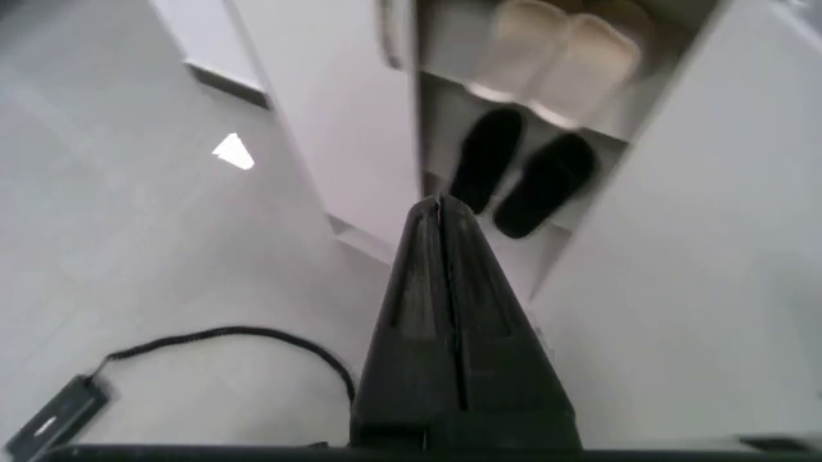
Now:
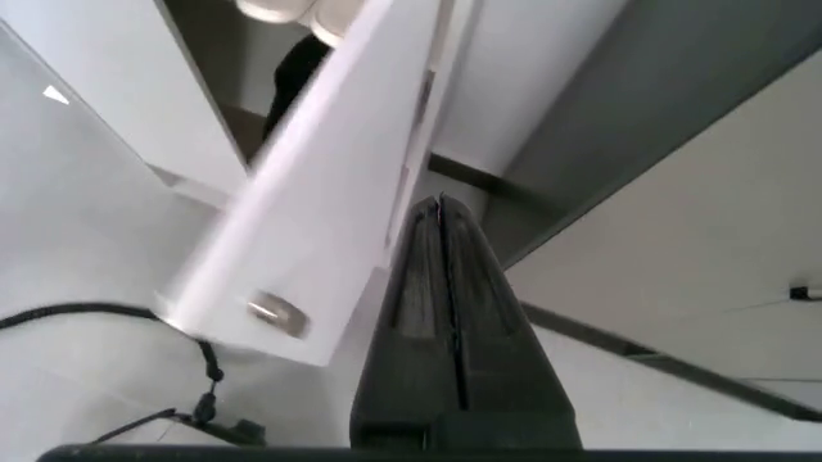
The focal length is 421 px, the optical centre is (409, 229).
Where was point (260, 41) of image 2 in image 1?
[446, 114]
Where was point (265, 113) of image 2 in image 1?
[448, 178]
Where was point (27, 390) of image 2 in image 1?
[209, 397]
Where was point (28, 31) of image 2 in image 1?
[288, 106]
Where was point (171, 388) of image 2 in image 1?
[320, 417]
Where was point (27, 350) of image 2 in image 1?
[213, 362]
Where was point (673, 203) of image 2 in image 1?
out of view
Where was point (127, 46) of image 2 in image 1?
[364, 119]
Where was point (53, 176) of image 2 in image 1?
[248, 217]
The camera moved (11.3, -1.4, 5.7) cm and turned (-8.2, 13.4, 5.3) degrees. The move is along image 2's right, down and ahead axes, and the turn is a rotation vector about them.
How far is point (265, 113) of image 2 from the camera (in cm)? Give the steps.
Match in image 1: (448, 178)
Lens distortion: small
Without the rotation = (448, 178) rotated by (8.2, -13.4, -5.3) degrees = (341, 116)
Parallax in x = 341 - 265 = 76 px
Pixels from centre = 341 - 409 = -68 px
Depth = (focal length * move right - pixels from centre * move ahead) / parallax = (421 * 11.3 - (-68) * 5.7) / 76 = (4757.3 - (-387.6)) / 76 = 5144.9 / 76 = 67.7 cm
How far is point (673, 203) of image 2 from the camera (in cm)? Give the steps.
Match in image 1: out of view, so can't triangulate
Depth by eye: about 46.8 cm
